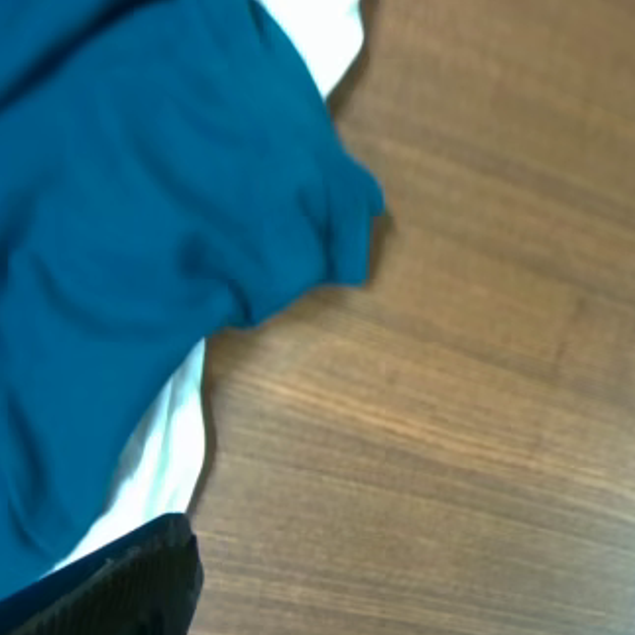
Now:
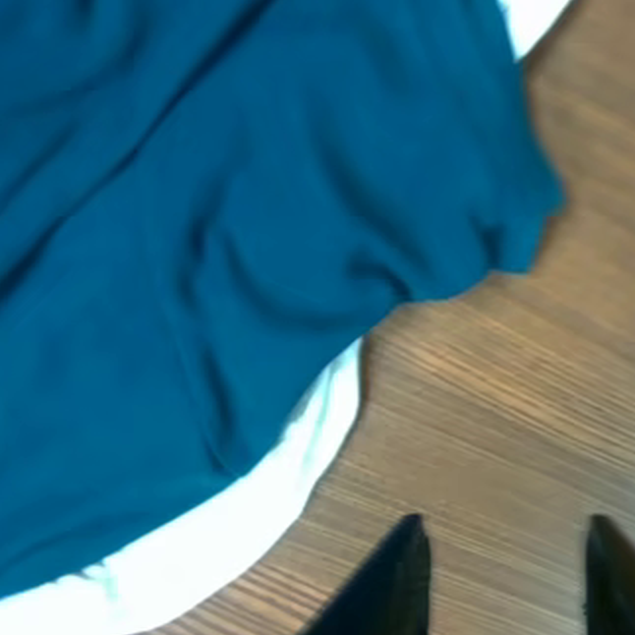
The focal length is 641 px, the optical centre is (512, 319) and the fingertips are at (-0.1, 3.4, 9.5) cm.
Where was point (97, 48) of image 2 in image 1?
out of view
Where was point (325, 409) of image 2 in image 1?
[165, 460]
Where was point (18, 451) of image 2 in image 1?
out of view
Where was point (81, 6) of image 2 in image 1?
out of view
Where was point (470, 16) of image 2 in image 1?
[272, 56]
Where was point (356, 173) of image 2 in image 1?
[179, 177]
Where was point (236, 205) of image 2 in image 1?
[47, 220]
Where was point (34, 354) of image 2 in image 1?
out of view
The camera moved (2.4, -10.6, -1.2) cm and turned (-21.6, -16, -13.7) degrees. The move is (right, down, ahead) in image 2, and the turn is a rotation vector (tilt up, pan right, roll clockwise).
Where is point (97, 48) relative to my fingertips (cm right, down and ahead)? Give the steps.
In image 1: out of view, so can't triangulate
Estimated depth ≈ 22.5 cm
Right of the camera ≈ -14.8 cm
Down from the camera ≈ -9.7 cm
Offset = (right, down, depth) − fingertips = (-14.8, -9.7, 22.5) − (-0.1, 3.4, 9.5) = (-14.7, -13.1, 13.0) cm
Between the fingers? no
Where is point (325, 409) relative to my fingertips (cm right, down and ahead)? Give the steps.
In image 1: (165, 460)
Lens distortion: small
Corrected for the turn = (165, 460) rotated by (21.6, 16, 13.7) degrees = (376, 156)
Disparity in y = 156 − 409 = -253 px
Pixels from centre = 156 − 319 = -163 px
Depth = (focal length × move down − pixels from centre × move ahead) / disparity = (641 × (-10.6) − (-163) × (-1.2)) / (-253) = (-6794.6 − 195.6) / (-253) = -6990.2 / (-253) = 27.6 cm
Right of the camera = (x − centre x) × depth / focal length = (325 − 512) × 27.6 / 641 = -8.1 cm
Down from the camera = (y − centre y) × depth / focal length = (409 − 319) × 27.6 / 641 = 3.9 cm
Offset = (right, down, depth) − fingertips = (-8.1, 3.9, 27.6) − (-0.1, 3.4, 9.5) = (-8.0, 0.5, 18.1) cm
Between the fingers? no
